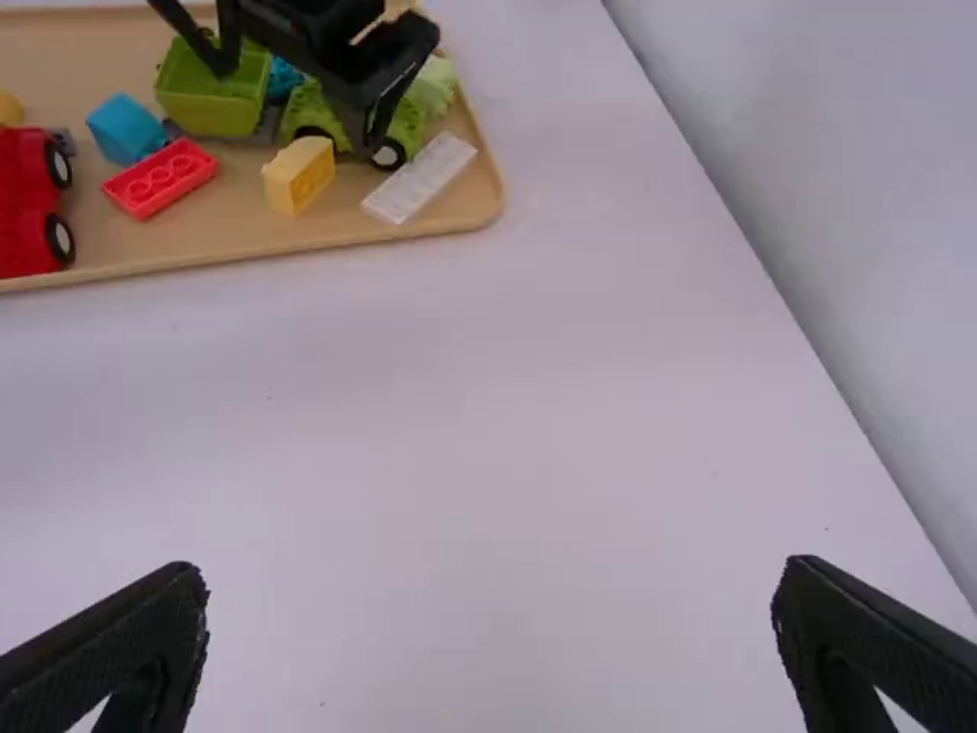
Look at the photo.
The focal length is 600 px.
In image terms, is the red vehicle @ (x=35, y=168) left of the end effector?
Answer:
Yes.
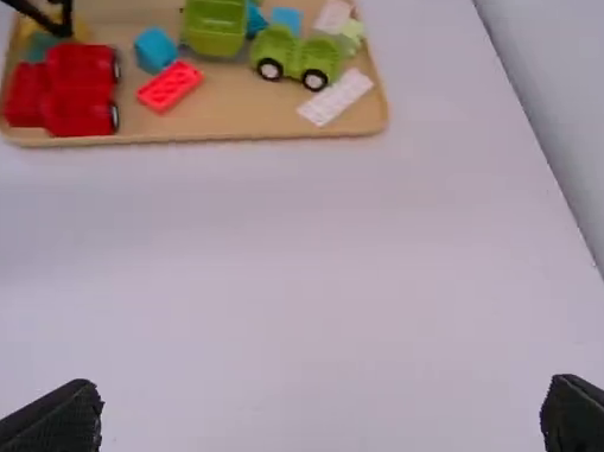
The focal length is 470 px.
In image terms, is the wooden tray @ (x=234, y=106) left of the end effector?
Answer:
Yes.
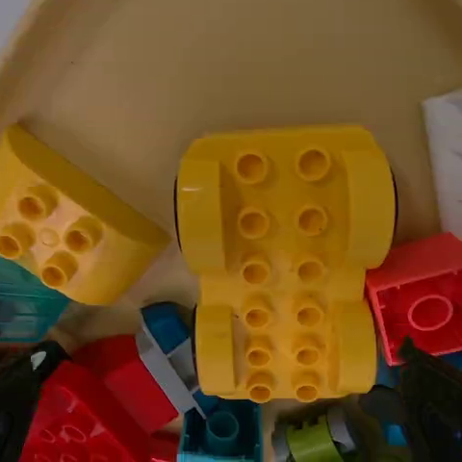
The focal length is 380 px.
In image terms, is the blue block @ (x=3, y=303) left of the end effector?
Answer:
Yes.
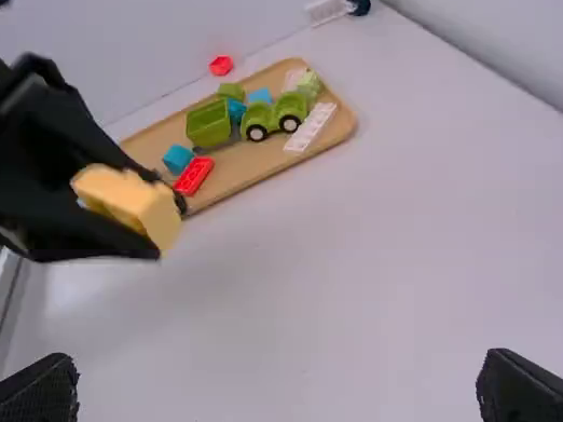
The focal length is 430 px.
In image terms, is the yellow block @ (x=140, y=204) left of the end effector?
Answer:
Yes.
